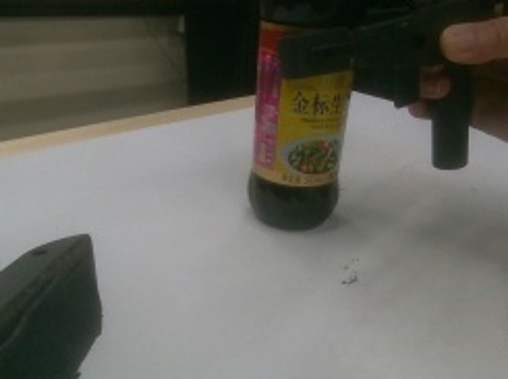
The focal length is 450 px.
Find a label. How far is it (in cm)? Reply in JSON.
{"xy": [299, 104], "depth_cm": 26.6}
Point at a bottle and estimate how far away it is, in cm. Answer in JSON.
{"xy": [305, 1], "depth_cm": 24.2}
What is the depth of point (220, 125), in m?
0.513
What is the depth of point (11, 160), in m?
0.385
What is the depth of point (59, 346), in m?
0.077
